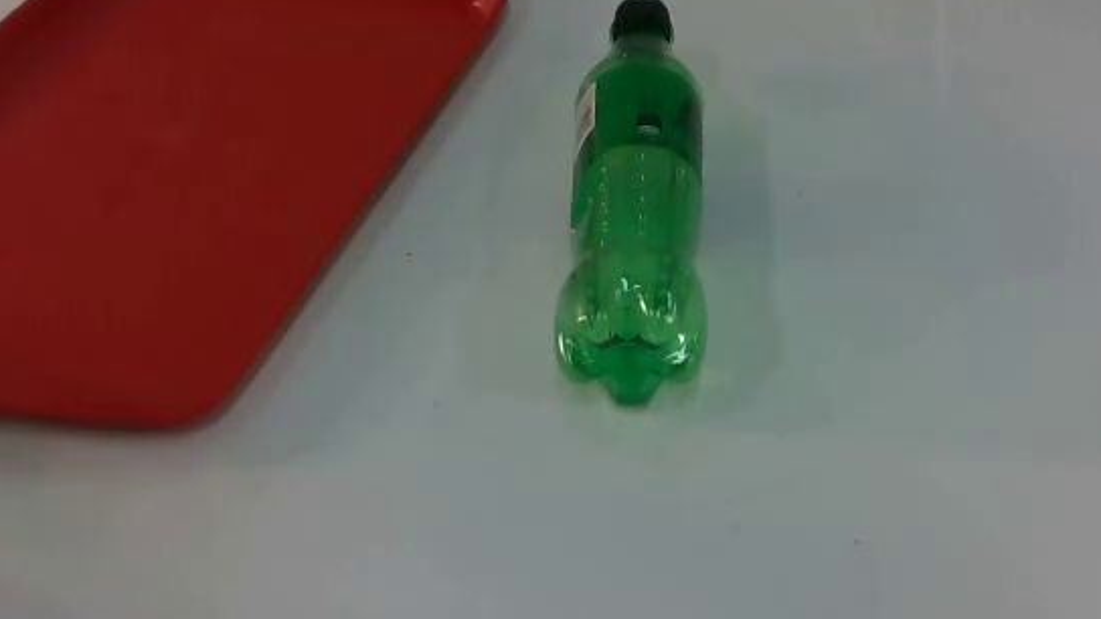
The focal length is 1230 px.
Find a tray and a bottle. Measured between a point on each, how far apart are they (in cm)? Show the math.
Tray: at (177, 130), depth ≈ 63.3 cm
Bottle: at (630, 308), depth ≈ 47.4 cm
Gap in the image plane ≈ 24.7 cm
Depth gap = 63.3 − 47.4 = 15.9 cm
Straight-line distance = √(gap in the image plane² + depth gap²) = √(24.7² + 15.9²) = 29.4 cm
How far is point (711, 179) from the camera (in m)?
0.596
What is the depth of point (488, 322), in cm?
54.0
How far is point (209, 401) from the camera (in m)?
0.510
